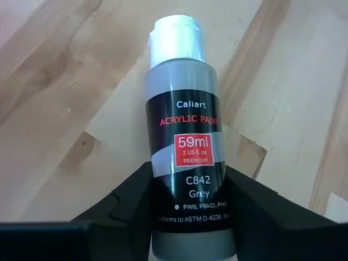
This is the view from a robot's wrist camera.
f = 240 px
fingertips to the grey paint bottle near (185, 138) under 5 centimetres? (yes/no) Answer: Yes
